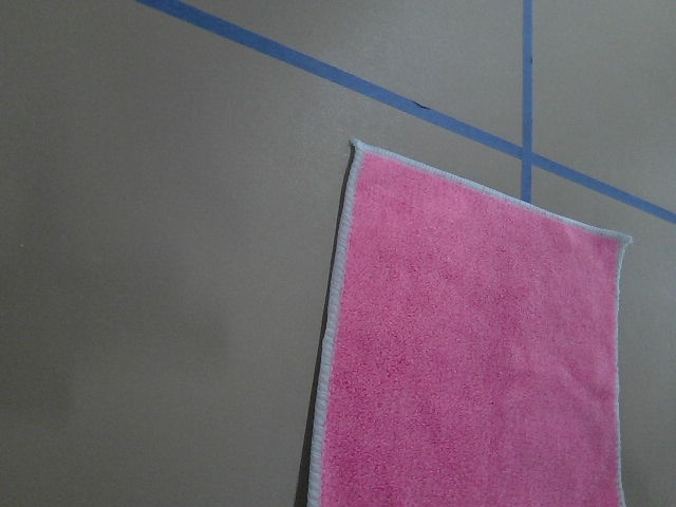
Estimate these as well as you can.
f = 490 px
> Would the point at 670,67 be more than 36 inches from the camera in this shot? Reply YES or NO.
NO.
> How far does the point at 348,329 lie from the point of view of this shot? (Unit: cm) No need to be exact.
27
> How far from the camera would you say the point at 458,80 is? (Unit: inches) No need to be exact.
14
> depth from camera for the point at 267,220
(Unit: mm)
262
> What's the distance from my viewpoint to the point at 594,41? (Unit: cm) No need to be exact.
43
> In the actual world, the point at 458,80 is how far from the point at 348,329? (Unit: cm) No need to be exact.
20
